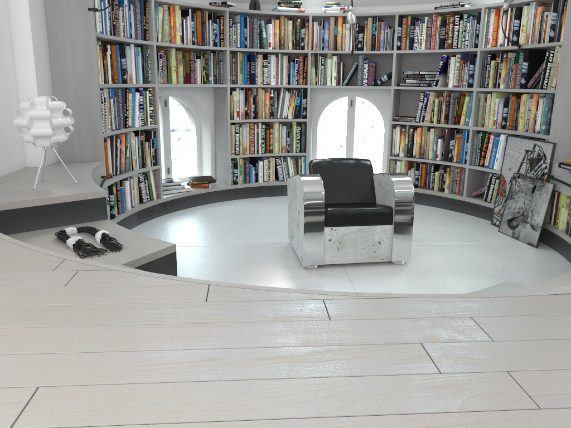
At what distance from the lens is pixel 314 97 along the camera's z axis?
596 cm

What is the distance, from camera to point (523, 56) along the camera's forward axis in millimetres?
4429

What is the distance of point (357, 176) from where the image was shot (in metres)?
3.99

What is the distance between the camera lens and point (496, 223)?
4.70 meters

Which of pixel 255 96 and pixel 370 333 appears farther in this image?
pixel 255 96

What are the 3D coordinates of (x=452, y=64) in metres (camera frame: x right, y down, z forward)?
(1.72, -1.38, 5.09)

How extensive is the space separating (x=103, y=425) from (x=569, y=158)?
4.31 metres

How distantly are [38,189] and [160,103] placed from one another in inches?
472

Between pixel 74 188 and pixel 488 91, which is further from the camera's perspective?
pixel 488 91

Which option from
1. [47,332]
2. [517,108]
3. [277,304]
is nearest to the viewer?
[47,332]

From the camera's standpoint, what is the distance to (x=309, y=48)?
5.49m

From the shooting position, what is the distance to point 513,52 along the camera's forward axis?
15.4 feet

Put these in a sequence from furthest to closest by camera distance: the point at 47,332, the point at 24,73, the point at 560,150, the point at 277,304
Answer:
the point at 560,150 > the point at 24,73 > the point at 277,304 > the point at 47,332

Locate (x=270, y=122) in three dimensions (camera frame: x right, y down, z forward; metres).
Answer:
(-0.18, -0.90, 5.84)

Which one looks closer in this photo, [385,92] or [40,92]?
[40,92]

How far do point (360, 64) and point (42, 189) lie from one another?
375 centimetres

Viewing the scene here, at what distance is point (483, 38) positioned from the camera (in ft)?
15.7

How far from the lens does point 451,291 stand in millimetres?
3222

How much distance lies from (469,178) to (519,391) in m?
4.35

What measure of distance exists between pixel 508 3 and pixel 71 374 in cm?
445

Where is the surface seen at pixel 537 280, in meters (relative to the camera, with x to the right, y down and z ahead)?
(1.74, 0.56, 3.43)

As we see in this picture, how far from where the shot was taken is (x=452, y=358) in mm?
1160

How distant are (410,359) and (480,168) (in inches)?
165
